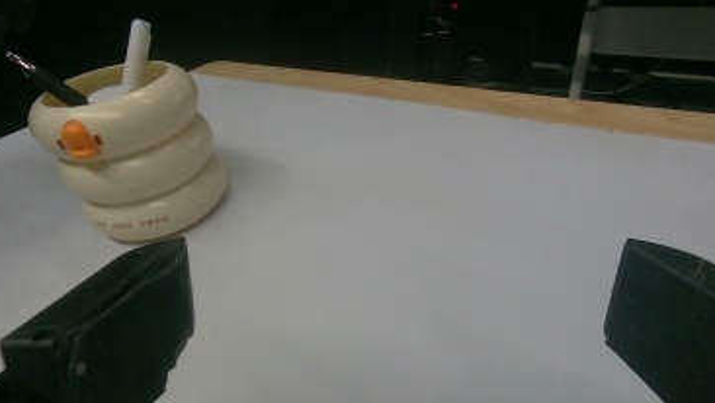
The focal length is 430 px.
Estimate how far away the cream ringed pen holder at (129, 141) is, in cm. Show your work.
Physical size ≈ 9.8 cm
Edges: (62, 180), (210, 127)
Size in pixels = √((210 - 62)² + (180 - 127)²) = 157 px
Depth = focal length × physical size / size in pixels = 430 × 9.8 / 157 = 26.8 cm
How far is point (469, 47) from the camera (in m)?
2.016
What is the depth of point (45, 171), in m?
0.410
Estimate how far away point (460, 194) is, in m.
0.297
